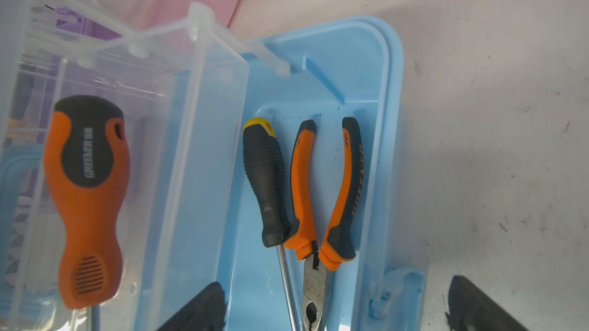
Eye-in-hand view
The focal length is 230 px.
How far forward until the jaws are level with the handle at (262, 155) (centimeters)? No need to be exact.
10
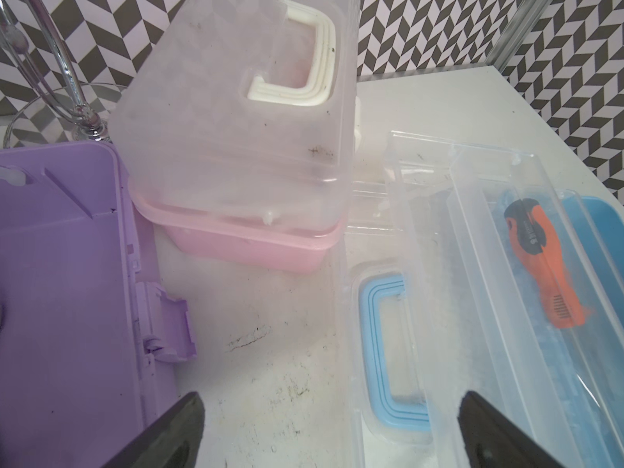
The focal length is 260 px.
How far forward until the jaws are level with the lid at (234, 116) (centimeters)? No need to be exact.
11
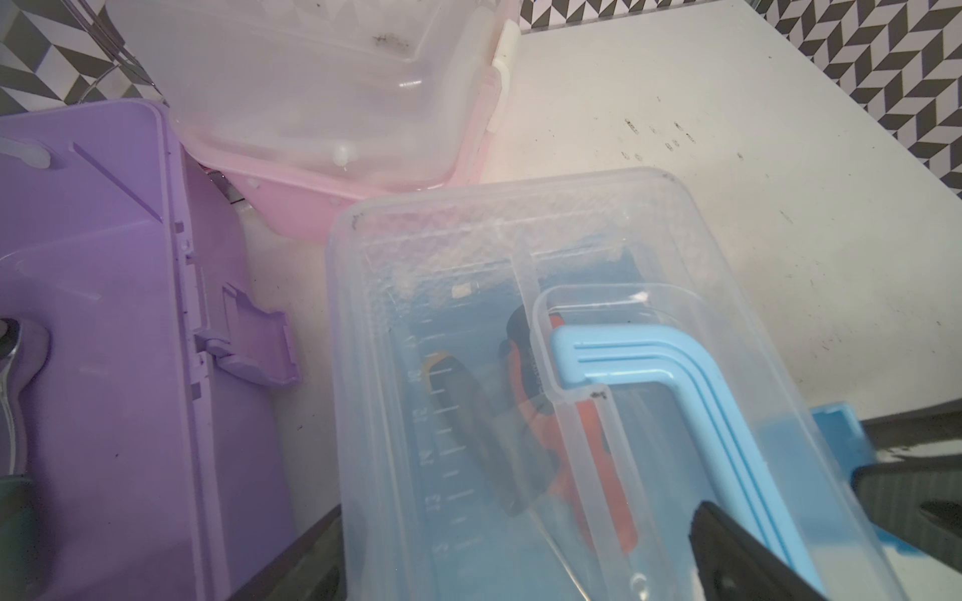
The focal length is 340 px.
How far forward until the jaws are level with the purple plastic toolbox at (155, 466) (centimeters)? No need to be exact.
7
